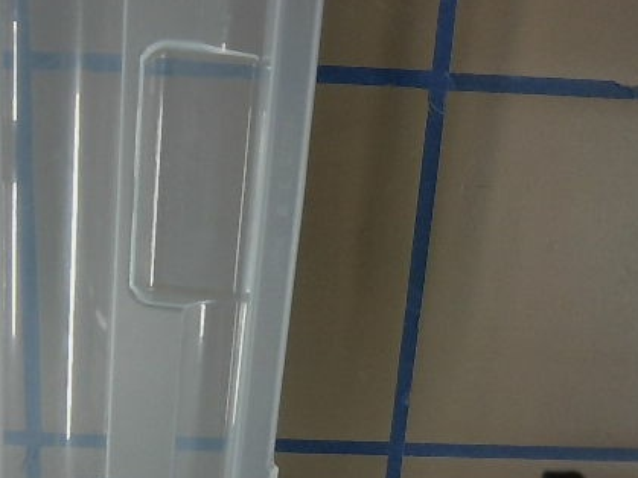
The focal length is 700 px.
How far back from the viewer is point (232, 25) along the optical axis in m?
0.389

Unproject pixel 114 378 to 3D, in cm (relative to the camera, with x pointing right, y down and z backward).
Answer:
(-12.9, 8.8, -44.0)

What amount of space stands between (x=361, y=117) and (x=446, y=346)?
0.513 ft

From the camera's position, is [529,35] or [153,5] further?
[529,35]

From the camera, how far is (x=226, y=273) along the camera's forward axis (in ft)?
1.404

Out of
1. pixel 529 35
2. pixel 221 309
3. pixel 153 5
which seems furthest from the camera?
pixel 221 309

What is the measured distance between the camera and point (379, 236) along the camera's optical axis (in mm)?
431

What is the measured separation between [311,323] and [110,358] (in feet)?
0.420

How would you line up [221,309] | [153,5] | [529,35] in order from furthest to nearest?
[221,309] > [529,35] > [153,5]

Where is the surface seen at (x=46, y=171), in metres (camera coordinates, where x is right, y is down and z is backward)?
(-0.158, -0.039, -0.400)

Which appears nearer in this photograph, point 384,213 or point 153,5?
point 153,5

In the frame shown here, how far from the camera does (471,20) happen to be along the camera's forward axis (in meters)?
0.401

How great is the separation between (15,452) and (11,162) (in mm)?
191

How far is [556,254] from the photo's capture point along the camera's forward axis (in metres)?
0.445

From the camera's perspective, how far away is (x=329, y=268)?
0.434m

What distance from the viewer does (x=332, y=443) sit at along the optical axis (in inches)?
18.38

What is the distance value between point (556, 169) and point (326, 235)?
0.143 metres

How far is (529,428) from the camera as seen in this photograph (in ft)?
1.564

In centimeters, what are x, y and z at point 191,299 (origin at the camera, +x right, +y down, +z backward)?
(-7.9, 3.7, -43.0)

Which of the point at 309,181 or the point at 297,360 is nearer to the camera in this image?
the point at 309,181

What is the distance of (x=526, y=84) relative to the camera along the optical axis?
1.358ft

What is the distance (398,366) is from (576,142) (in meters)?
0.174
